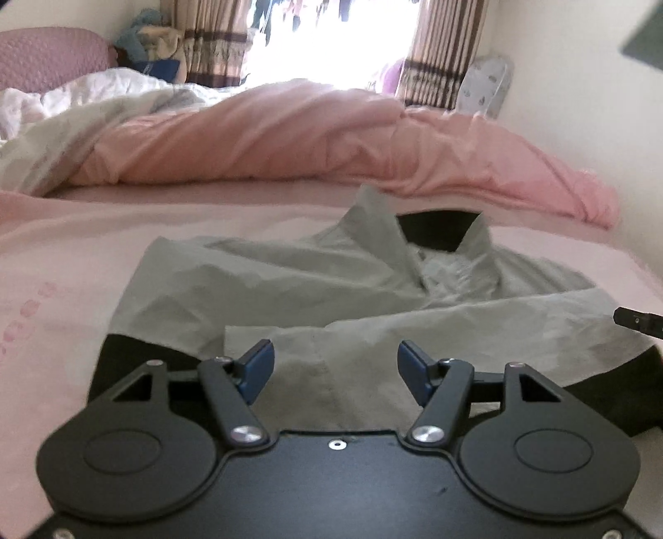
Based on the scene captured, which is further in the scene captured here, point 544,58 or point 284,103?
point 544,58

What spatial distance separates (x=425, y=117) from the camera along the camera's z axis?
2.085 ft

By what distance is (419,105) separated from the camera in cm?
202.0

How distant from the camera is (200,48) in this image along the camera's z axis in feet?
4.789

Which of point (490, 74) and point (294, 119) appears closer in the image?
point (294, 119)

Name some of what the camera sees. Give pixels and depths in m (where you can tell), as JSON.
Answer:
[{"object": "grey-and-black collared cotton shirt", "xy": [290, 290], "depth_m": 0.221}, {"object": "rumpled salmon-pink quilt", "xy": [315, 145], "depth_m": 0.470}, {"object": "pale pink printed bed sheet", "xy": [62, 265]}]

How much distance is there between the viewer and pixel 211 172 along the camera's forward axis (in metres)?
0.432

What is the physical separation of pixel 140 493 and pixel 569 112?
2.046 metres

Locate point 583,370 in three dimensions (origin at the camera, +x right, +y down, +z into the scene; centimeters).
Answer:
(21.2, 8.7, 18.7)

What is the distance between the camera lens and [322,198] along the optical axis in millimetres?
459

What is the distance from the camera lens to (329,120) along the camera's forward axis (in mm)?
468

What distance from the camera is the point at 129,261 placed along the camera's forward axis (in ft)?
0.832

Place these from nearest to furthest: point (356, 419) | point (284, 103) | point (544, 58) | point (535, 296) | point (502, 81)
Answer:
1. point (356, 419)
2. point (535, 296)
3. point (284, 103)
4. point (544, 58)
5. point (502, 81)

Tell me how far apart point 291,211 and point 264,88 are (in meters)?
0.239

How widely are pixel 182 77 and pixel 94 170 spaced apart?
1.659m

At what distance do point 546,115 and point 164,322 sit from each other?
2.132 metres

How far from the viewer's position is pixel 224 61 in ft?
5.146

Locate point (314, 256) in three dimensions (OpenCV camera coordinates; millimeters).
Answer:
(-19, -11, 264)
